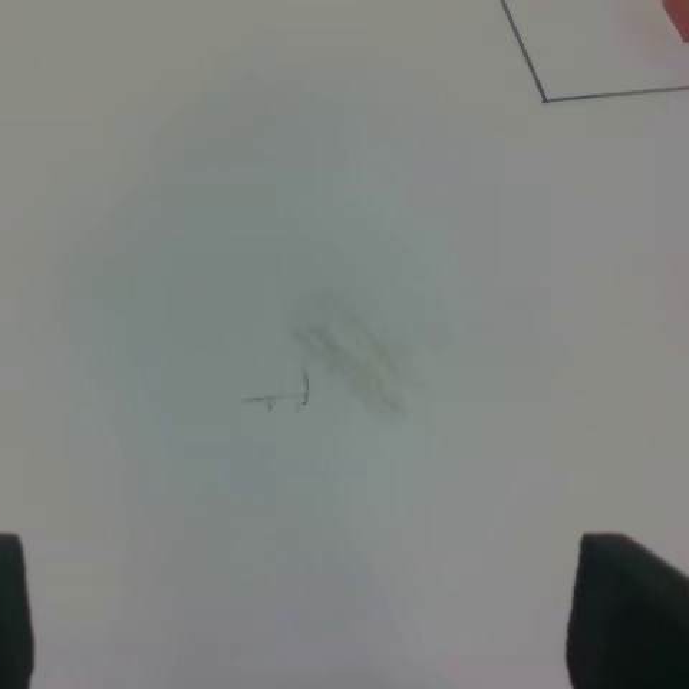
Prompt: Q: lateral offset of the grey pencil scuff near (348, 361) from the end effector's fingertips. Answer in cm. Roughly is fine.
Response: right 3

Prompt: Please estimate the fingertips' distance from the black rectangle near (544, 98). Answer in cm. Roughly is fine. Just the number.
Response: 44

Prompt: Please estimate how far the grey pencil scuff near (348, 361) lies ahead of the gripper tips along its pointing axis. Answer in cm. Roughly is fine. Just the number.
Response: 27

